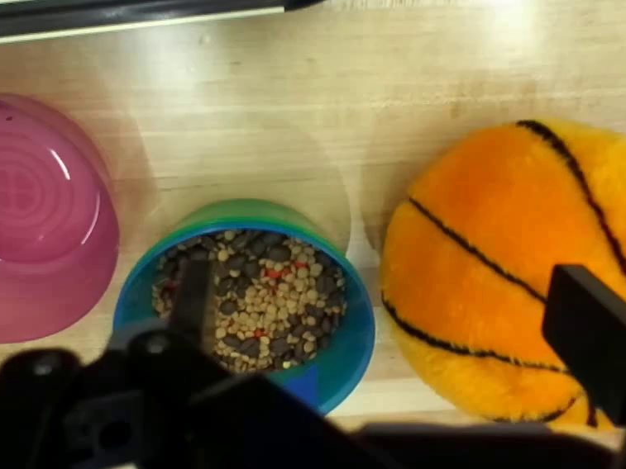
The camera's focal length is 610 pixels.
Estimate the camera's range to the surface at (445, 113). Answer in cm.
The surface at (445, 113) sits 29.4 cm from the camera.
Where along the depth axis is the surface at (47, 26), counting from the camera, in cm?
The photo places the surface at (47, 26) at a depth of 22.3 cm.
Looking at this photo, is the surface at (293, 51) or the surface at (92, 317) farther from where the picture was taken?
Between the surface at (293, 51) and the surface at (92, 317), the one lying at greater depth is the surface at (92, 317).
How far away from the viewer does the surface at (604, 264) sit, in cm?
The camera is separated from the surface at (604, 264) by 22.4 cm.
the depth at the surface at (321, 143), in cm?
The surface at (321, 143) sits 29.7 cm from the camera.
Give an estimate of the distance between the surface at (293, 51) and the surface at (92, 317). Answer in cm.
A straight line from the surface at (293, 51) to the surface at (92, 317) would be 18.3 cm long.
